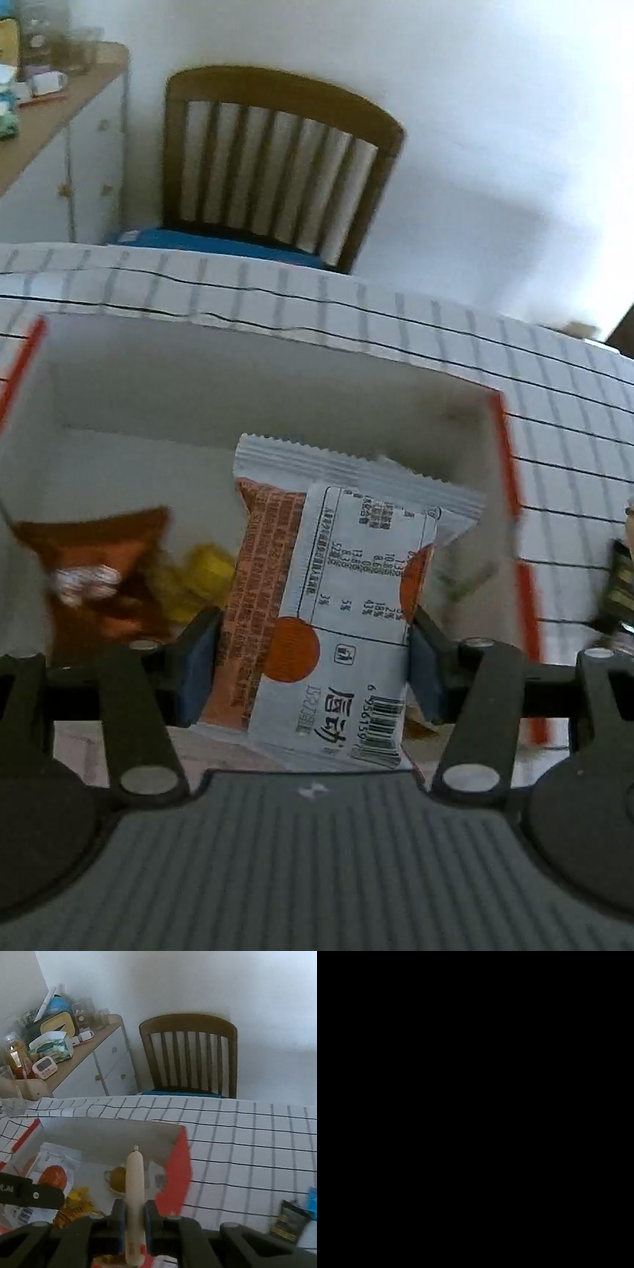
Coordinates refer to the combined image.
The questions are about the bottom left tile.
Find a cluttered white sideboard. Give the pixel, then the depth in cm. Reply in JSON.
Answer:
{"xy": [70, 1052], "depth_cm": 88.3}

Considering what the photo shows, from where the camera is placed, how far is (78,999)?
1151mm

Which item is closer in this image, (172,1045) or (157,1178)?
(157,1178)

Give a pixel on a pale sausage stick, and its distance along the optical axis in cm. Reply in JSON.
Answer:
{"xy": [135, 1186], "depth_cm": 12.6}

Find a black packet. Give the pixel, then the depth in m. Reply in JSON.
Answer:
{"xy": [288, 1220], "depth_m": 0.289}

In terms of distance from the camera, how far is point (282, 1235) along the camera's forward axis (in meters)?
0.276

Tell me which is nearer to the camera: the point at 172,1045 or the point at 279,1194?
the point at 279,1194

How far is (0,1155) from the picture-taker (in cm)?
54.7

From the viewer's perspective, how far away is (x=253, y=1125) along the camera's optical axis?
19.12 inches

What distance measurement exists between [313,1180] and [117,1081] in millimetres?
914

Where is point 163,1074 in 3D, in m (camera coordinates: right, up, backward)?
(0.025, 0.173, -1.265)

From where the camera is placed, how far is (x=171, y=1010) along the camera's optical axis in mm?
1092

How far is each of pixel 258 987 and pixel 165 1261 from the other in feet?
3.334

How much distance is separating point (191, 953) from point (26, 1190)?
1.045m

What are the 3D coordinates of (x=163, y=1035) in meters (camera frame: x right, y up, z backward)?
(0.026, 0.335, -1.149)

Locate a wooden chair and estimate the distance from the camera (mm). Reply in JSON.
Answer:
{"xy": [190, 1056], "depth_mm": 1159}

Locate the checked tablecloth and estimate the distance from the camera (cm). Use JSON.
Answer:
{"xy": [282, 1151], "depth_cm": 42.1}

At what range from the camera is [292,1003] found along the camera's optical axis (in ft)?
3.002

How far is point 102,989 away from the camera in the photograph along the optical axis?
3.607ft

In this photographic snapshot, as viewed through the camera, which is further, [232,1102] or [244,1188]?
[232,1102]

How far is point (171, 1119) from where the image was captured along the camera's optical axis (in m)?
0.539

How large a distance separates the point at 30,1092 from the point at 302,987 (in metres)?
1.070
